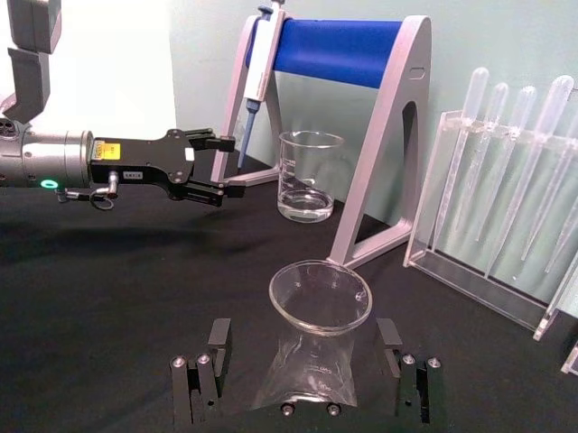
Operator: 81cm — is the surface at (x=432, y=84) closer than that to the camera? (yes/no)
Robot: yes
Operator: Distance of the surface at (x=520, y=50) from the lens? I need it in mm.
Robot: around 351mm
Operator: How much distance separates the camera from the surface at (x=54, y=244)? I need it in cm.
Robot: around 41.9cm
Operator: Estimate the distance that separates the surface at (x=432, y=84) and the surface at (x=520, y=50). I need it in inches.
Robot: around 3.8in
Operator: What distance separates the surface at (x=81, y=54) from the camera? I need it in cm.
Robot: around 79.1cm
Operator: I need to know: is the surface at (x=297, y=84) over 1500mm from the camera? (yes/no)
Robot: no
